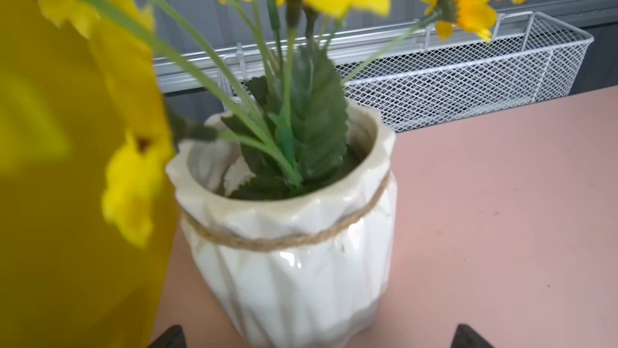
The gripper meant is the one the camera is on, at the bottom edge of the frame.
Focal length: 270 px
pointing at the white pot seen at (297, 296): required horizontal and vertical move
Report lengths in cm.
0.6 left, 1.9 up
